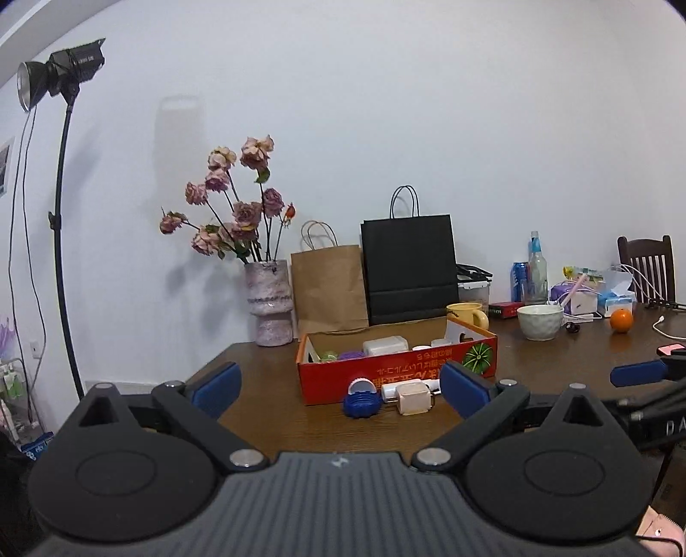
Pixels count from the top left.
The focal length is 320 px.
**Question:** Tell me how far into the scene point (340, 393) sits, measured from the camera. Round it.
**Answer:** approx. 0.47 metres

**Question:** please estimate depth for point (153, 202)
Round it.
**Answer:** approx. 0.96 metres

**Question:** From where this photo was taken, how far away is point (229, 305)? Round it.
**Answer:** approx. 0.99 metres

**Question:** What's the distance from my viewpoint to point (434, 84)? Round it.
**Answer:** approx. 0.93 metres

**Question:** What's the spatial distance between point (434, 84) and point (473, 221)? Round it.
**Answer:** approx. 0.51 metres

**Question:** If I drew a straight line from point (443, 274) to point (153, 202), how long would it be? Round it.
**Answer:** approx. 0.99 metres

